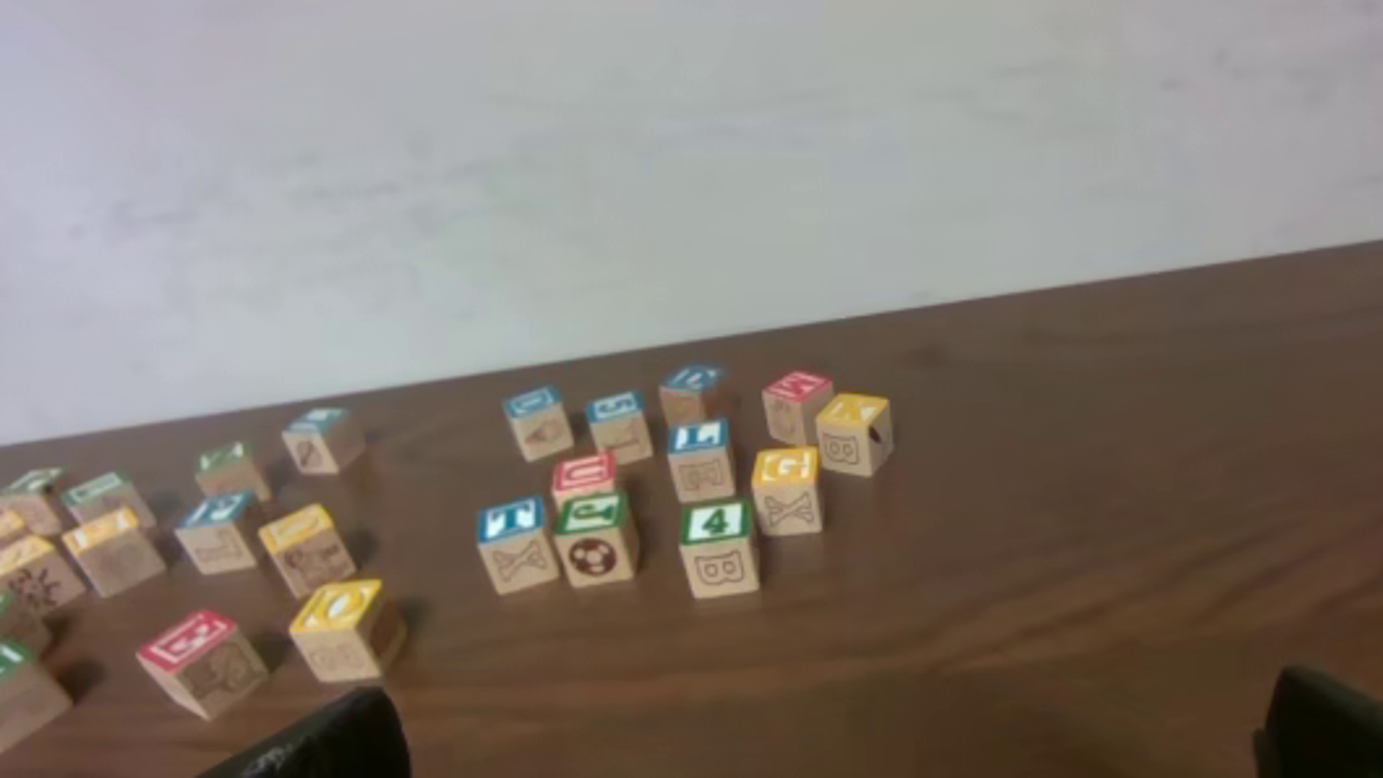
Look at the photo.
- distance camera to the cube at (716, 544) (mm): 362
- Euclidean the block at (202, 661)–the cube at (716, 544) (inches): 8.4
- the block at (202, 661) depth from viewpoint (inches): 13.4
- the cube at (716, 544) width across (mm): 30
